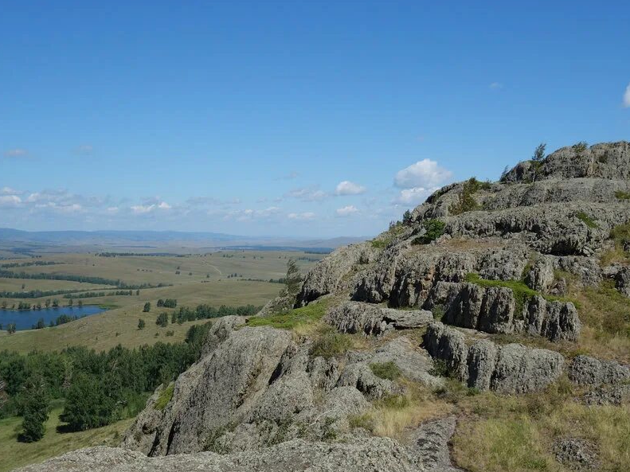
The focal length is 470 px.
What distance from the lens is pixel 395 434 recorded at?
1602cm

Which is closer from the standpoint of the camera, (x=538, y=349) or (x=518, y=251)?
(x=538, y=349)

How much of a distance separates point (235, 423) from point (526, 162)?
125 ft

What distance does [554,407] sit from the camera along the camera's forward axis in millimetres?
17135

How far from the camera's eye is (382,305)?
2921 centimetres

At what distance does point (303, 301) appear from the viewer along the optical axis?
36.7m

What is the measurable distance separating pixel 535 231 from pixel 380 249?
1275 centimetres

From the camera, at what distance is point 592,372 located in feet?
62.2

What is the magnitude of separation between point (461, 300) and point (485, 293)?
1341mm

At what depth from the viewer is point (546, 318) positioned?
73.9ft

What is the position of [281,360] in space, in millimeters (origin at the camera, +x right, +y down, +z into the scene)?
(-1783, 6764, 25177)

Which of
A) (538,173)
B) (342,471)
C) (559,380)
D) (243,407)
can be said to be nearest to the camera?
(342,471)

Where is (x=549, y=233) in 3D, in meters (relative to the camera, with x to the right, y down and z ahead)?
(15.25, -0.12, 30.02)

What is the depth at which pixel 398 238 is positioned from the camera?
40.3m

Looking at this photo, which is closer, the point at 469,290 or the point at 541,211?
the point at 469,290

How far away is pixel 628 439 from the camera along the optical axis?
14235 millimetres

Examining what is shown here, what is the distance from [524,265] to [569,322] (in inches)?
236

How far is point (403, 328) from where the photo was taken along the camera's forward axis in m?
25.5

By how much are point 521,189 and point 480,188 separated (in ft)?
20.0

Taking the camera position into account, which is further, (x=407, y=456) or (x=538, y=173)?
(x=538, y=173)

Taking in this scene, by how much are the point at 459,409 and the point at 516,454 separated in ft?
14.1

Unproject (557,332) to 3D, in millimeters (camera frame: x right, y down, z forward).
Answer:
(11533, 4593, 21831)

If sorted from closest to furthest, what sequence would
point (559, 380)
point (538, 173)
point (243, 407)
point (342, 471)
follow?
point (342, 471)
point (559, 380)
point (243, 407)
point (538, 173)
